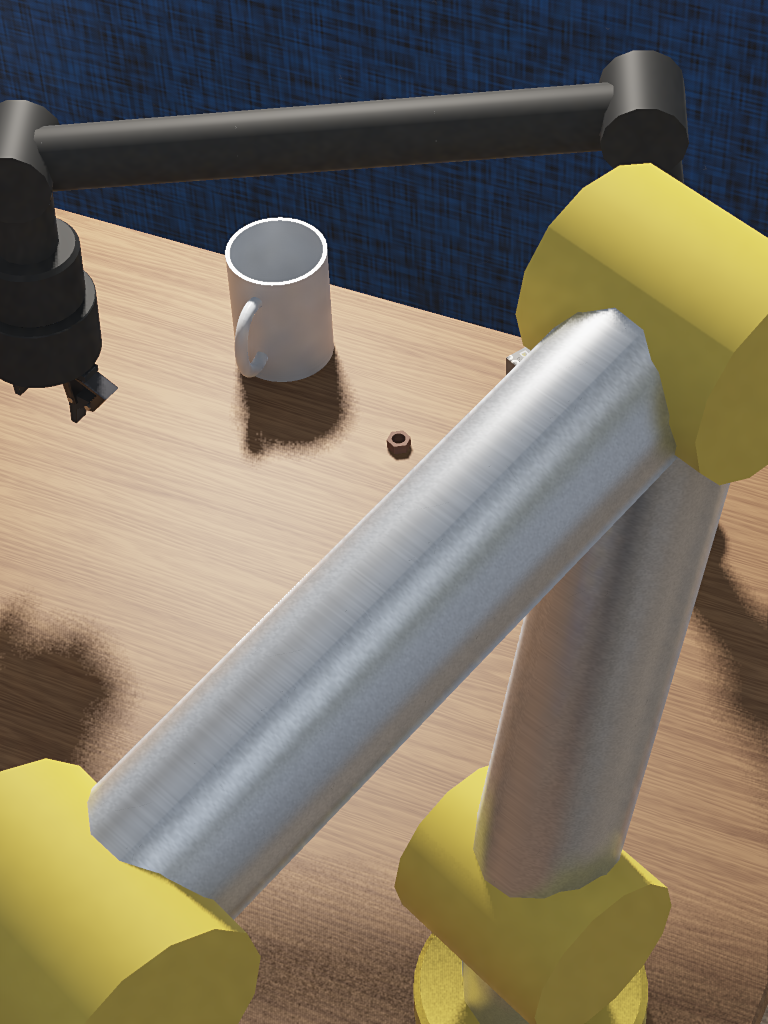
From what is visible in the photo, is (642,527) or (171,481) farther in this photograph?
(171,481)

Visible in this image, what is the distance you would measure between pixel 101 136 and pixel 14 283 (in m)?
0.123

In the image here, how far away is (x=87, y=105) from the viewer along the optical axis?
241.1 centimetres

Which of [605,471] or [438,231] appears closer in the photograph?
[605,471]

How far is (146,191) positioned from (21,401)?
2.113ft

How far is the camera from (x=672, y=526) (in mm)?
1166

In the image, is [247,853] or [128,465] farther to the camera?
[128,465]

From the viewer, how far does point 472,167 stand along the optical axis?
2.249 m

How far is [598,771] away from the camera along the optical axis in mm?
1269

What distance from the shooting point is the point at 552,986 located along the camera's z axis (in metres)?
1.327

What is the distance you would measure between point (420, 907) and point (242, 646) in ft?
1.251

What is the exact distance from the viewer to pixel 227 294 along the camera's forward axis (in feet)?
6.382

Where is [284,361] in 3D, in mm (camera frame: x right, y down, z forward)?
(-78, -117, 1857)

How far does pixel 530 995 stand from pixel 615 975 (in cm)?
7.5

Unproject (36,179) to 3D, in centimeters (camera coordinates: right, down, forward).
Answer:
(-22.1, -21.1, 151.2)

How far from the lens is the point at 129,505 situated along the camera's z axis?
5.871 feet

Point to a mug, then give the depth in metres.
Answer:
[280,312], 1.819 metres

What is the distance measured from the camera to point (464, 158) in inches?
59.01
